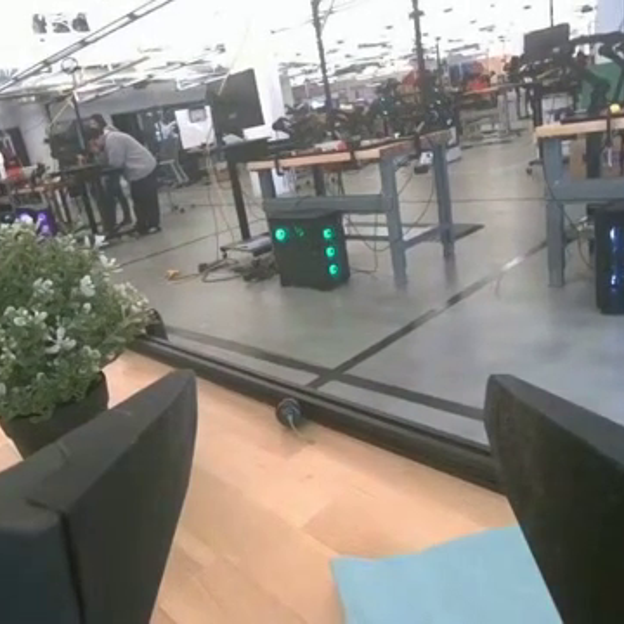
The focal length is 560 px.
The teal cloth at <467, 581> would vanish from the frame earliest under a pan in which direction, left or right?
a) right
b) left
b
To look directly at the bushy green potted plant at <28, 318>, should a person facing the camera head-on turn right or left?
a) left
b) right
b
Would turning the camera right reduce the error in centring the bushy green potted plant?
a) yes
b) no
b
